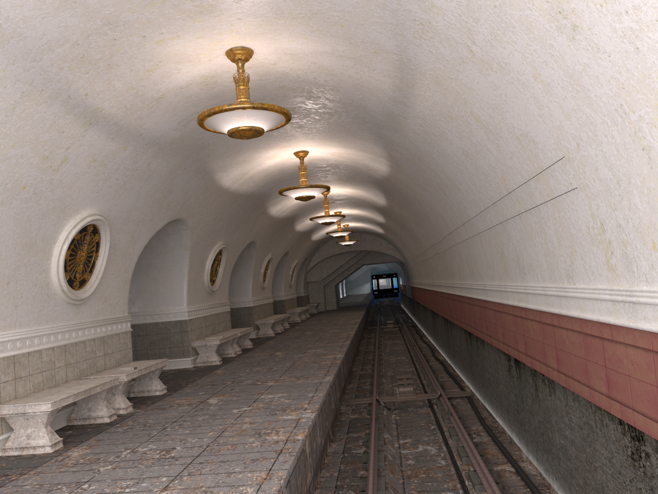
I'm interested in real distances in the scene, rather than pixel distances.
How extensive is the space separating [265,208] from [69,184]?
27.1 feet

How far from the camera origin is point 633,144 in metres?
3.13

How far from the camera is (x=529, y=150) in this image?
4720 millimetres

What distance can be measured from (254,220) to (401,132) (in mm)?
7550

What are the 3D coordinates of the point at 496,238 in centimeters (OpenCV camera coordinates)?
(212, -10, 722)

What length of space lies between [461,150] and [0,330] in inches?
212

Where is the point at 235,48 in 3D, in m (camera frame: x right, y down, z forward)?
(-0.99, -2.10, 6.03)

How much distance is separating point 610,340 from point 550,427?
2.54m

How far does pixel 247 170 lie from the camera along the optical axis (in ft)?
36.3

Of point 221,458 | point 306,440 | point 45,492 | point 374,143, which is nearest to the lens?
point 45,492

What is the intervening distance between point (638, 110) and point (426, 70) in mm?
2635

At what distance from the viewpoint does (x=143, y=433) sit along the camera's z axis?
242 inches

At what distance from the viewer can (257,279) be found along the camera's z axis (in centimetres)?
1840

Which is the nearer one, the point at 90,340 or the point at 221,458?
the point at 221,458

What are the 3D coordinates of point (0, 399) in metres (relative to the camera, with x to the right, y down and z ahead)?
(-3.38, 1.57, 5.87)

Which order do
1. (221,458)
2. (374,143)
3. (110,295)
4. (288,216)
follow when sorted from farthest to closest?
(288,216) → (374,143) → (110,295) → (221,458)

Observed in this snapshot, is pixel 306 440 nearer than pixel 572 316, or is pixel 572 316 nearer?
pixel 572 316

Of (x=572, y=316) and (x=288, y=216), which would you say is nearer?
(x=572, y=316)

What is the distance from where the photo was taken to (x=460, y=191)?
26.2 ft

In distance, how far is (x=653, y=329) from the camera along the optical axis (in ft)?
10.9

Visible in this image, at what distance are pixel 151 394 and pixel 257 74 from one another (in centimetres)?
497

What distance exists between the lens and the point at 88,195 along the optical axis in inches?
280

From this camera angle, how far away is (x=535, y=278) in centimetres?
582
